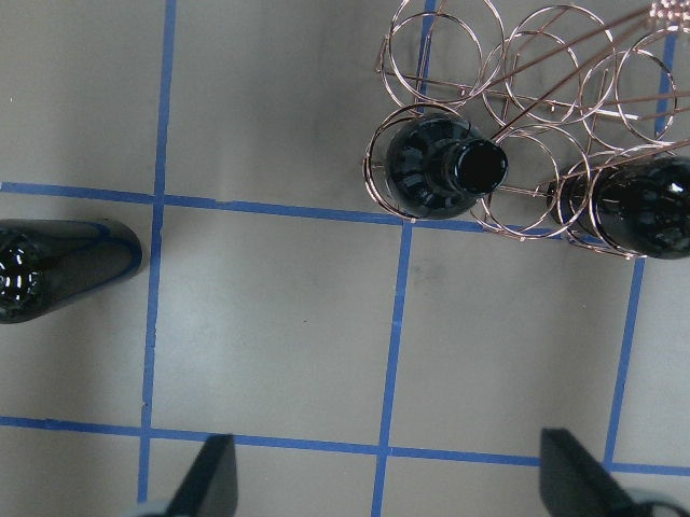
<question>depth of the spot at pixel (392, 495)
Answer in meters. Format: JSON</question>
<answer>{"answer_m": 0.523}</answer>
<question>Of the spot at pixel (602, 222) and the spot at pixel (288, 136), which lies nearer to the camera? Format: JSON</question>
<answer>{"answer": "spot at pixel (602, 222)"}</answer>
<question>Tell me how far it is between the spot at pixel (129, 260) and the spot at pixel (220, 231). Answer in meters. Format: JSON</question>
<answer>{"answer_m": 0.087}</answer>
